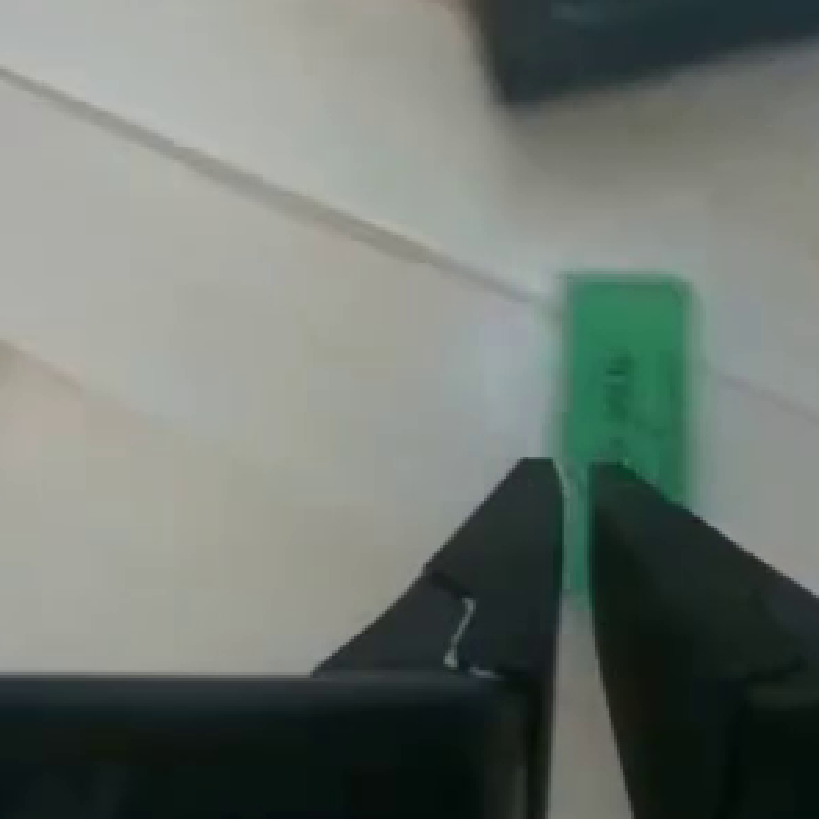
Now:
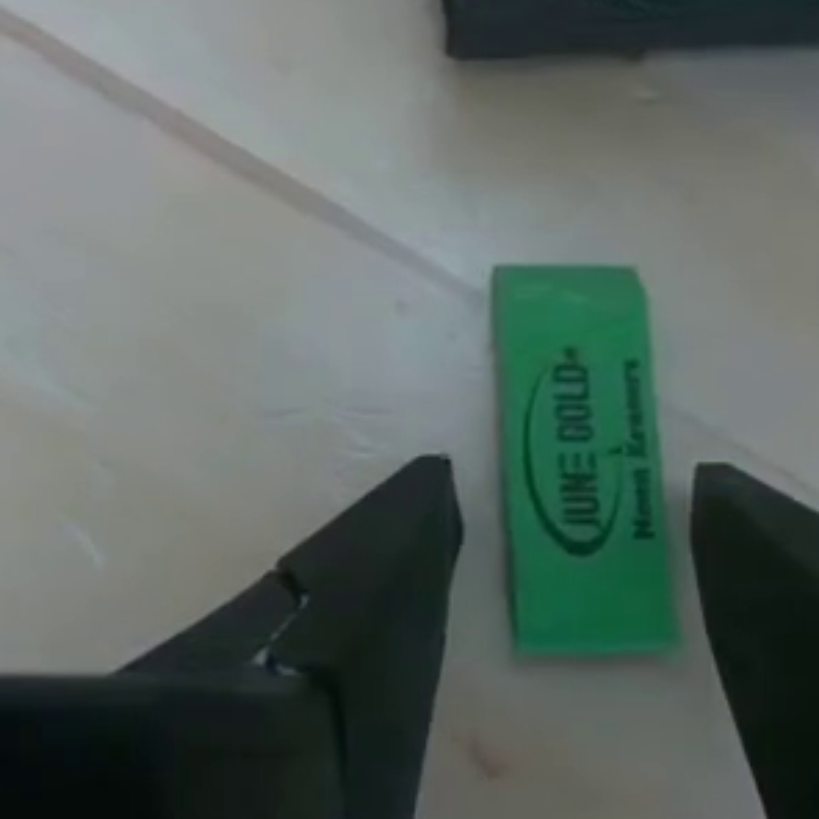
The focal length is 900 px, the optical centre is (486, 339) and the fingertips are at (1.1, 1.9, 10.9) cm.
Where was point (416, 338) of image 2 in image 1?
[500, 351]
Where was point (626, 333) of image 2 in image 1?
[662, 331]
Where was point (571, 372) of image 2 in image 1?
[618, 366]
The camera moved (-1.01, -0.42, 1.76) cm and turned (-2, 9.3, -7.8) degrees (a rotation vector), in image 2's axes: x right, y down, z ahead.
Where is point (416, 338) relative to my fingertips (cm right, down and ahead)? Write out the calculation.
Match in image 1: (500, 351)
Lens distortion: small
With the camera's turn undone = (500, 351) rotated by (2, -9.3, 7.8) degrees = (354, 311)
Disparity in x = 354 − 416 = -62 px
Pixels from centre = 354 − 486 = -132 px
Depth = (focal length × move right − pixels from centre × move ahead) / disparity = (900 × (-1.01) − (-132) × 1.76) / (-62) = (-909 − (-232.32)) / (-62) = -676.68 / (-62) = 10.9 cm
Right of the camera = (x − centre x) × depth / focal length = (416 − 486) × 10.9 / 900 = -0.8 cm
Down from the camera = (y − centre y) × depth / focal length = (338 − 339) × 10.9 / 900 = 0.0 cm
Offset = (right, down, depth) − fingertips = (-0.8, 0.0, 10.9) − (1.1, 1.9, 10.9) = (-1.9, -1.9, 0.0) cm
Between the fingers? maybe
